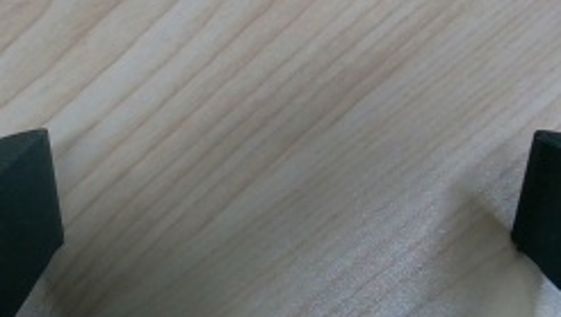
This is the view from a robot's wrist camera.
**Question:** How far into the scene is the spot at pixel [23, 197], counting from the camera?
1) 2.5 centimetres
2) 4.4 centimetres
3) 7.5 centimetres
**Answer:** 3

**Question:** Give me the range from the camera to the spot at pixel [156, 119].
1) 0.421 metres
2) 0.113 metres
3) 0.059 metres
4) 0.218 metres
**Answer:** 2

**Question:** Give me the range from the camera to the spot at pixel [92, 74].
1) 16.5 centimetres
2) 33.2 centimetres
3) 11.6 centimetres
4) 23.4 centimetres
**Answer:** 3

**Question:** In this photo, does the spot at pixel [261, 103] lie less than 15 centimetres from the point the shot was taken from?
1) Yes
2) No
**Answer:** 1

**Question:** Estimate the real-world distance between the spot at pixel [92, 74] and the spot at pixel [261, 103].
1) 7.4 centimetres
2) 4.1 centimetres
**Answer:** 2

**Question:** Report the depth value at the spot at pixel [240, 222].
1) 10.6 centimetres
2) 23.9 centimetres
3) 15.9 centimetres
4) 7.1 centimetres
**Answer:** 1

